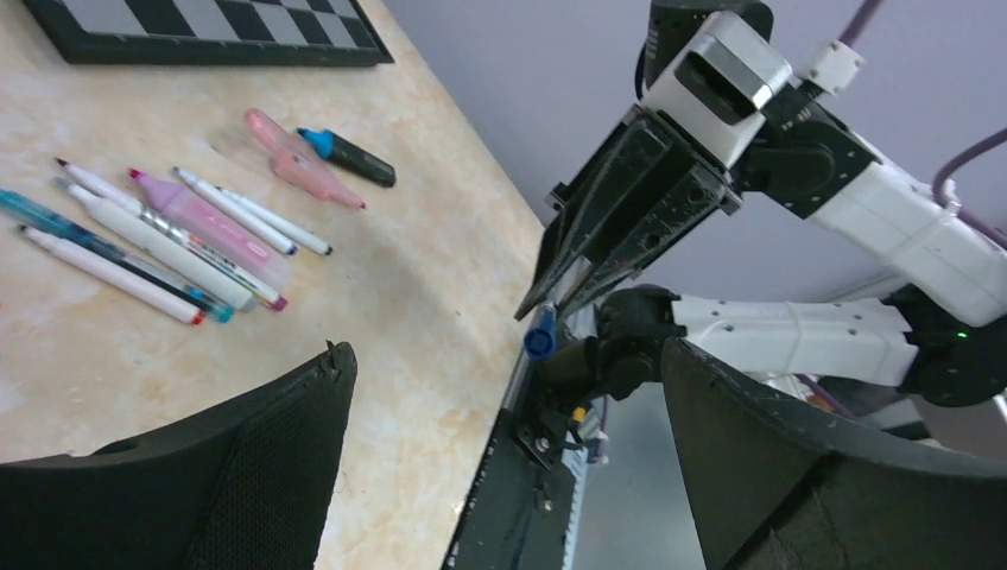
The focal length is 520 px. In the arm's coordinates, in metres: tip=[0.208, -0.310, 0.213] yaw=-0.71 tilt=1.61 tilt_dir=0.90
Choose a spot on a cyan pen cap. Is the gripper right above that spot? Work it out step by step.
Cyan pen cap: pixel (539, 337)
Going straight down, the gripper lands at: (202, 513)
Offset right in the picture ≈ 0.076 m
Offset up in the picture ≈ 0.073 m
Picture right, in the arm's axes = (cos(yaw), sin(yaw)) = (cos(-0.71), sin(-0.71)) = (0.758, -0.652)
Picture up, in the arm's axes = (-sin(yaw), cos(yaw)) = (0.652, 0.758)
Move = offset right × picture right + offset up × picture up = 0.076 × (0.758, -0.652) + 0.073 × (0.652, 0.758) = (0.105, 0.006) m
Target = tip + move = (0.208, -0.310) + (0.105, 0.006) = (0.313, -0.304) m
Distance to move = √(0.105² + 0.006²) = 0.105 m
Lined up (within 0.02 m)? 0.105 ≥ 0.02, so no
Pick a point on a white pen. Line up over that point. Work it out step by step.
White pen: pixel (309, 240)
Going straight down, the gripper lands at: (202, 513)
Offset right in the picture ≈ -0.005 m (measured parallel to the ground, though from here the point appears right of the landing spot)
Offset up in the picture ≈ 0.184 m
Picture right, in the arm's axes = (cos(yaw), sin(yaw)) = (cos(-0.71), sin(-0.71)) = (0.758, -0.652)
Picture up, in the arm's axes = (-sin(yaw), cos(yaw)) = (0.652, 0.758)
Move = offset right × picture right + offset up × picture up = -0.005 × (0.758, -0.652) + 0.184 × (0.652, 0.758) = (0.116, 0.143) m
Target = tip + move = (0.208, -0.310) + (0.116, 0.143) = (0.324, -0.167) m
Distance to move = √(0.116² + 0.143²) = 0.184 m
Lined up before moving (within 0.02 m)? 0.184 ≥ 0.02, so no
